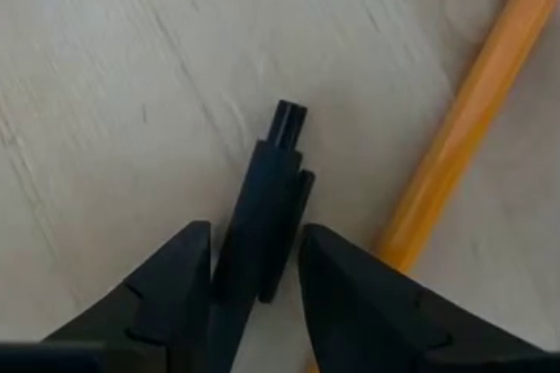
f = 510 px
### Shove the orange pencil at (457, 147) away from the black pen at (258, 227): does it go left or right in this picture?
right

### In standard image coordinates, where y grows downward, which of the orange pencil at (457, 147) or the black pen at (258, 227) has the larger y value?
the black pen

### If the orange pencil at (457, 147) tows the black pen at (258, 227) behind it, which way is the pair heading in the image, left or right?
right

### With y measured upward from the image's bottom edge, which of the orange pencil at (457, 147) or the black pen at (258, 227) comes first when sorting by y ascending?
the black pen

